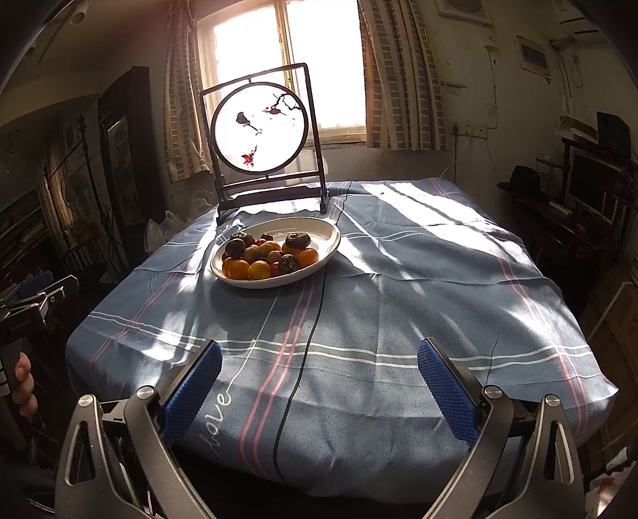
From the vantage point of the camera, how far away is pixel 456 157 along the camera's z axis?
111.6 centimetres

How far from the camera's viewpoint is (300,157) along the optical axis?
133.7cm

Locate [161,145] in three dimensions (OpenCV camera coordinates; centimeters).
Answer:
(-117.1, -92.8, 135.7)

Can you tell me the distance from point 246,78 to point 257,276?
0.62 m

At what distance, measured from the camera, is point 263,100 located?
1.930 ft

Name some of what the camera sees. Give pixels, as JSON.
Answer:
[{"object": "black cable", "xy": [306, 350]}]

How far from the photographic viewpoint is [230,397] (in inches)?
8.72

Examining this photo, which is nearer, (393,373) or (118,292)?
(393,373)

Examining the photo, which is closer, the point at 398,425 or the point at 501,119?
the point at 398,425

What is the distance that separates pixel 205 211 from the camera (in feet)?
4.58

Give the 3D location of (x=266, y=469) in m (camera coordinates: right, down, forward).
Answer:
(-0.048, 0.177, 0.165)

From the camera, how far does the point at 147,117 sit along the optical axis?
1.21m

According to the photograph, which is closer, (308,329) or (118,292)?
(308,329)

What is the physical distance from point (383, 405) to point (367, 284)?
7.95 inches

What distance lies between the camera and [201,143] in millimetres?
1217

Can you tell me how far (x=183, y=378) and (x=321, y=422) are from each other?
16.0 centimetres

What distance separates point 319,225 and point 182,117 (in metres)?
1.33

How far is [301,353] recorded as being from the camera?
0.27 meters
